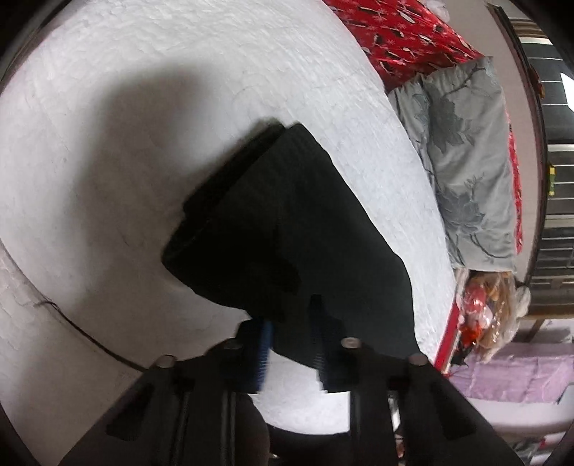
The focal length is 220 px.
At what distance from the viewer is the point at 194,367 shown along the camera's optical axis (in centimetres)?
6.2

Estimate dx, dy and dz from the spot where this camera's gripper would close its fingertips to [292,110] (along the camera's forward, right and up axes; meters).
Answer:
(0.094, 0.004, 0.189)

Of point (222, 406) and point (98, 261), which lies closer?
point (222, 406)

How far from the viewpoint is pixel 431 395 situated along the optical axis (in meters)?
0.04

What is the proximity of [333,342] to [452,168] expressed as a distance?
1.628 ft

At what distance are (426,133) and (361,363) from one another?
480 mm

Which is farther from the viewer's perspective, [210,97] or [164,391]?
[210,97]

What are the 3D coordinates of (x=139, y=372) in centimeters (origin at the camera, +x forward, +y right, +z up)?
(12.1, -11.5, -9.7)

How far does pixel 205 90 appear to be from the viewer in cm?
16.1

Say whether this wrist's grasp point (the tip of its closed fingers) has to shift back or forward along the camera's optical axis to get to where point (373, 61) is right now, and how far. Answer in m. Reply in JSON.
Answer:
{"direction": "forward", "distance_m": 0.214}

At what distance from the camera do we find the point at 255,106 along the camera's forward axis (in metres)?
0.19

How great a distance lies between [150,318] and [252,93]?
22.8 cm

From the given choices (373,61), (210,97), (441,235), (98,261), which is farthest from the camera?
(441,235)

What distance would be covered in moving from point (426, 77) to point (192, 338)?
0.53m

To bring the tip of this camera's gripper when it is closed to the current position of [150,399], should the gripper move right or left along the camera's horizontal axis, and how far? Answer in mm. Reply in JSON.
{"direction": "left", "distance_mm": 42}

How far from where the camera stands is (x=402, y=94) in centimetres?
33.4

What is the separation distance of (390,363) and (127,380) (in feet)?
0.59

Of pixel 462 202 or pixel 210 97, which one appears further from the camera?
pixel 462 202

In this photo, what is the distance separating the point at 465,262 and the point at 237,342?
737 millimetres

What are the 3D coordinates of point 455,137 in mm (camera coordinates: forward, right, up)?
(315, 331, 215)

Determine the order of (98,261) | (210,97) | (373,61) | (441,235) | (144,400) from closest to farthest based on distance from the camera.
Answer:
(144,400), (98,261), (210,97), (373,61), (441,235)

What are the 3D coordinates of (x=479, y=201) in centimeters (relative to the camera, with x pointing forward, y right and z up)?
(38.8, 45.7, 10.4)

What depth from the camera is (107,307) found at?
11.5 cm

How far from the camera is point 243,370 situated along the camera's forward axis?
6.4 cm

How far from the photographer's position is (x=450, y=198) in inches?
17.15

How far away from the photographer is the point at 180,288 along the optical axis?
14.8 cm

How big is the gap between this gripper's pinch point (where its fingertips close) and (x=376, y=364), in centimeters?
7.4
